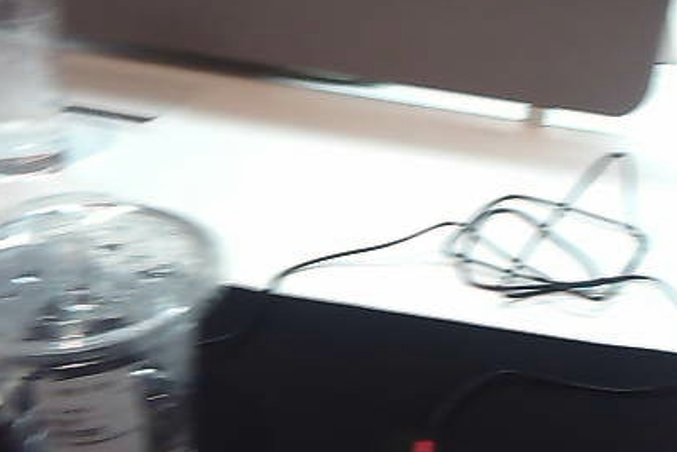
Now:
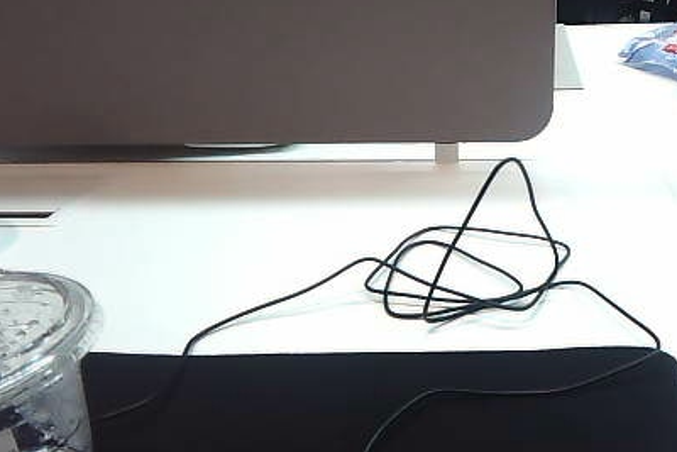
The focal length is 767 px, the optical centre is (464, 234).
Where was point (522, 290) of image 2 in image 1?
[597, 278]
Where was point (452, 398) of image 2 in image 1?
[522, 381]
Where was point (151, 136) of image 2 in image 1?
[249, 54]
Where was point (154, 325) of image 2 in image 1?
[242, 254]
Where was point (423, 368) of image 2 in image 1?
[496, 344]
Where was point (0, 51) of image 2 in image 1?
out of view
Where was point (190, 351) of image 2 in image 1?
[275, 288]
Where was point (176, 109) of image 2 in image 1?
[278, 31]
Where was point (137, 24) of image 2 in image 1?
out of view
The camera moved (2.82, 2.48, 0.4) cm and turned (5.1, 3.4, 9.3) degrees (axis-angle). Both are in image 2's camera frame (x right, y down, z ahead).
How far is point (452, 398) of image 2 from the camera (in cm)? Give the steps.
Same point in image 1: (522, 381)
Lens distortion: small
Corrected for the turn = (522, 381) rotated by (-5.1, -3.4, -9.3) degrees = (506, 444)
Shift in x = 506 - 452 = 54 px
Pixels from centre = 506 - 464 = 42 px
Depth = (focal length * move right - pixels from centre * move ahead) / shift = (767 * 2.82 - 42 * 0.4) / 54 = (2162.94 - 16.8) / 54 = 2146.14 / 54 = 39.7 cm
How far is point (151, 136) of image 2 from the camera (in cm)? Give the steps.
Same point in image 1: (249, 54)
Lens distortion: small
Corrected for the turn = (249, 54) rotated by (-5.1, -3.4, -9.3) degrees = (182, 162)
Shift in x = 182 - 151 = 31 px
Pixels from centre = 182 - 464 = -282 px
Depth = (focal length * move right - pixels from centre * move ahead) / shift = (767 * 2.82 - (-282) * 0.4) / 31 = (2162.94 - (-112.8)) / 31 = 2275.74 / 31 = 73.4 cm
